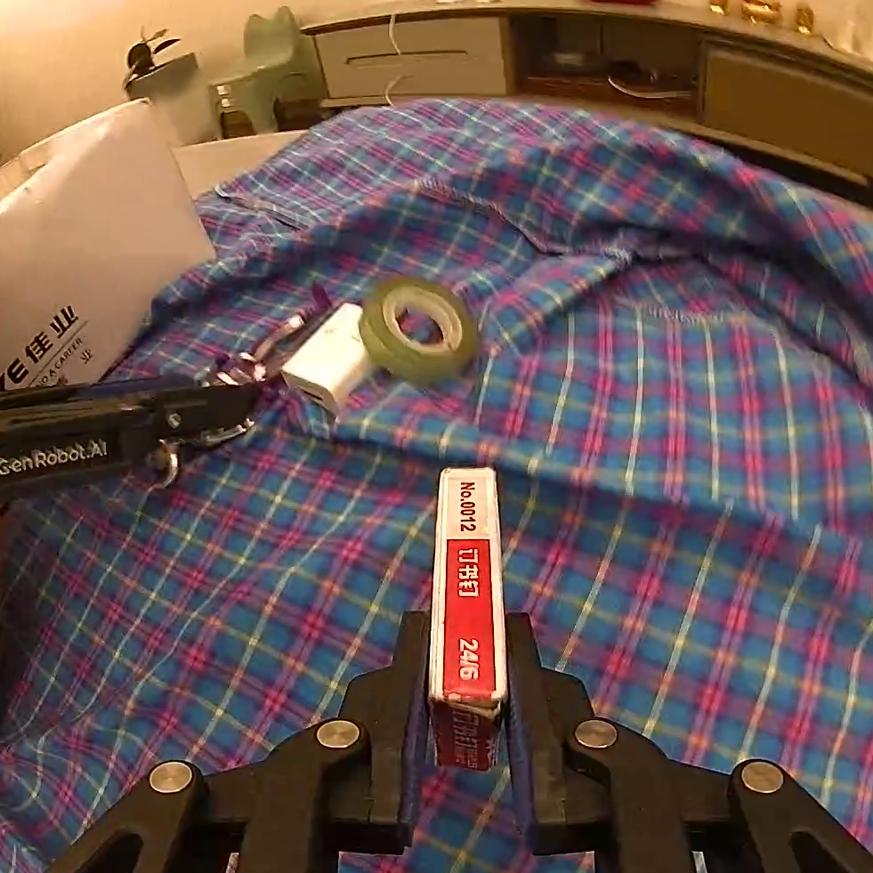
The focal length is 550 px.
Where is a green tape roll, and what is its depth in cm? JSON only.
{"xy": [420, 363], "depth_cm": 20.2}
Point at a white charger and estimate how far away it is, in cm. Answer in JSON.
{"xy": [331, 363], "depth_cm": 20.2}
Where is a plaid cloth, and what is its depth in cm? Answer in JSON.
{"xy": [796, 528], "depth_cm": 14.2}
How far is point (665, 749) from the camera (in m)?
0.13
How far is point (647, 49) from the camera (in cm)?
109.4
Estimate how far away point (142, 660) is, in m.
0.16
